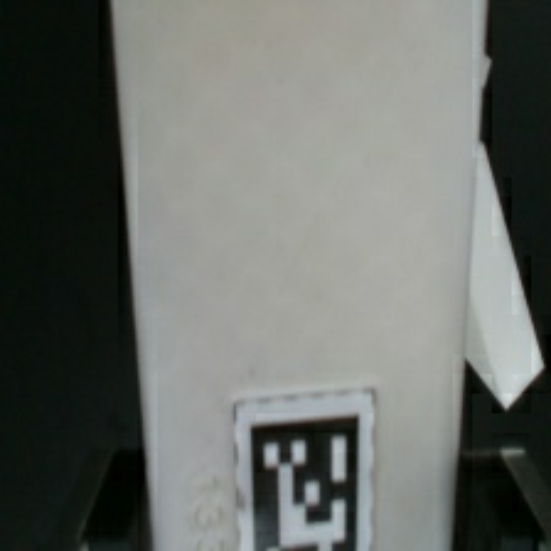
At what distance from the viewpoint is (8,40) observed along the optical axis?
18.5cm

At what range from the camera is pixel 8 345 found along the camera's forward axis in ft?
0.670

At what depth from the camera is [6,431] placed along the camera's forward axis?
0.210 meters

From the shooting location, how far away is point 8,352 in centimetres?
20.5
